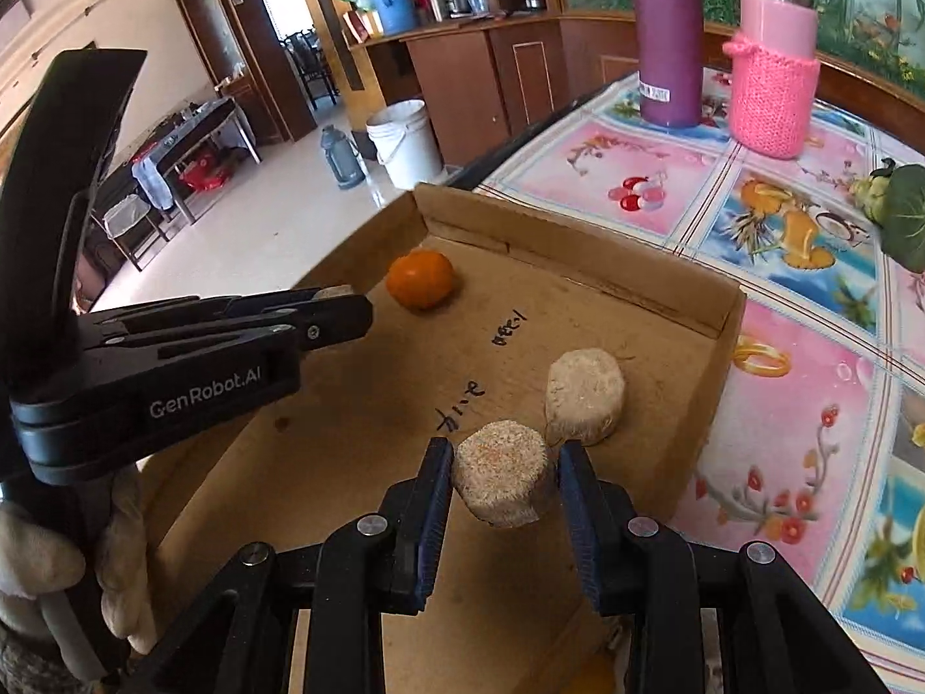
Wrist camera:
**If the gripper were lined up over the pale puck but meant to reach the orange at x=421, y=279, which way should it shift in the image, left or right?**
Left.

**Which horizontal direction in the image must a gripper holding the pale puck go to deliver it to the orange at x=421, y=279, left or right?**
Left.

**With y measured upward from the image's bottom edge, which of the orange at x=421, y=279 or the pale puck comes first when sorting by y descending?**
The orange.

